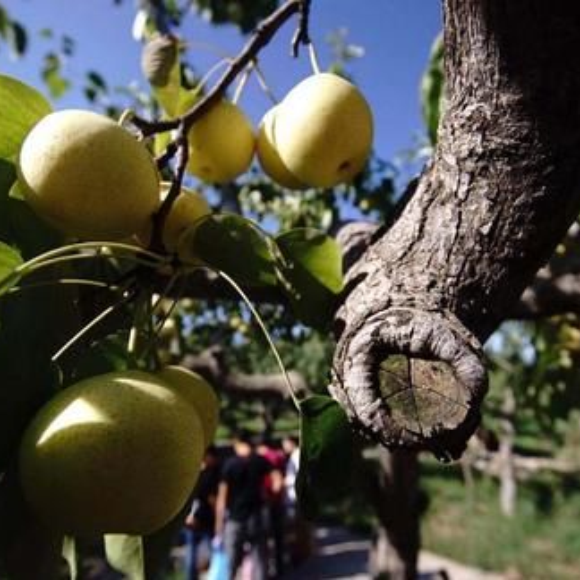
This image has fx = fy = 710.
Query: From the viewpoint of this shot, is the green leaf located at 2,385 under 20 cm away? Write 1 for yes and 0 for no.
Result: 0
Query: distance from camera to the green pear located at 88,176?
Result: Looks like 32.4 cm.
Query: How far away does the yellow-green pear located at 111,455 sit from the point where this was shot?
Result: The yellow-green pear located at 111,455 sits about 28.2 cm away.
Query: How far is the surface at 63,450 from me, looking through this camera?
Result: Its depth is about 27.8 cm.
